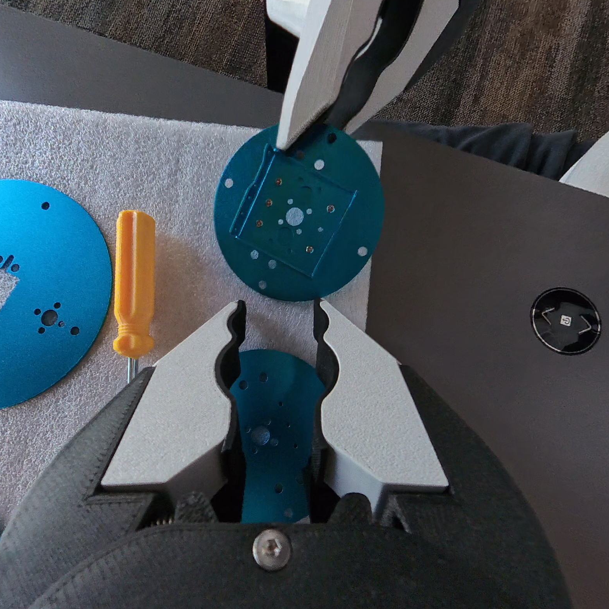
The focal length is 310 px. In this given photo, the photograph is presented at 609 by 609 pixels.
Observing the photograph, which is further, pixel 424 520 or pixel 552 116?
pixel 552 116

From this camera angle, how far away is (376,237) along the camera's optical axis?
5.93 inches

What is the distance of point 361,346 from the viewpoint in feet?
0.34

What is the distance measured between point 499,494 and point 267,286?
0.384 feet

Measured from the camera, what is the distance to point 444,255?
0.574 ft

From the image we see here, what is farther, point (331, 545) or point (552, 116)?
point (552, 116)

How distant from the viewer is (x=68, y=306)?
0.15 meters

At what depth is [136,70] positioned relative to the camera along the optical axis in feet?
0.62

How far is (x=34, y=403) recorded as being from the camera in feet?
0.45

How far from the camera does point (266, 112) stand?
18.9 centimetres

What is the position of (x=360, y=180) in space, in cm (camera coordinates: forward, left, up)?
(14.7, -2.4, 5.4)

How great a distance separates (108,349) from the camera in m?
0.15

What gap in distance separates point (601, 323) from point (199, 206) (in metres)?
0.22

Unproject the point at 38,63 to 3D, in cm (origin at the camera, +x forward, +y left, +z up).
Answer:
(18.6, 15.8, 14.1)

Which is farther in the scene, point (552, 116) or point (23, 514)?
point (552, 116)

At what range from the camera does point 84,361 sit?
0.14 metres

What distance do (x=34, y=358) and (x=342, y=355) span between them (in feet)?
0.49

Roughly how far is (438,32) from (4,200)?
23.0 centimetres

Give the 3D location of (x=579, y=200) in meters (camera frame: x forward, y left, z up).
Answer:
(0.189, -0.149, 0.055)

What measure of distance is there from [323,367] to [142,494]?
0.06 metres

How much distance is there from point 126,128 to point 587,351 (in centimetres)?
27.1
